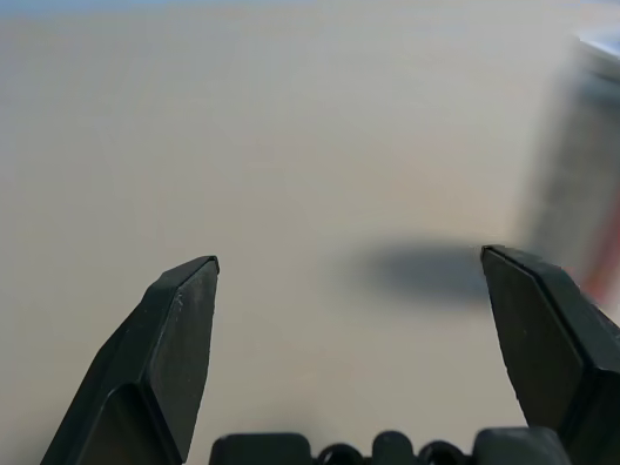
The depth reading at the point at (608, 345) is 76 mm.
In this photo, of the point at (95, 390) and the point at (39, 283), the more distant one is the point at (39, 283).
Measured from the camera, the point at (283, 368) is 189 mm away.
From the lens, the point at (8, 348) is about 195 mm away.
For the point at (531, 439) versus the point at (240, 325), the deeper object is the point at (240, 325).
